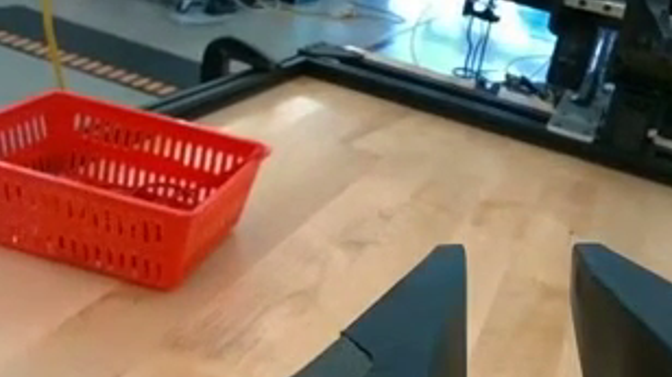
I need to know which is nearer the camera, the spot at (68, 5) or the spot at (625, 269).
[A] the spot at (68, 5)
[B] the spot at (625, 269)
B
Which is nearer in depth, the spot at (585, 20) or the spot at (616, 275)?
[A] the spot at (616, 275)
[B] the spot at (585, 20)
A
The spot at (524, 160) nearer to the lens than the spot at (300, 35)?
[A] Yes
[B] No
A
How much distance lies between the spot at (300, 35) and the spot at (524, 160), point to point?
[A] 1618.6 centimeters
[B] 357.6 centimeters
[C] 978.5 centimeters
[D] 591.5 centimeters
B
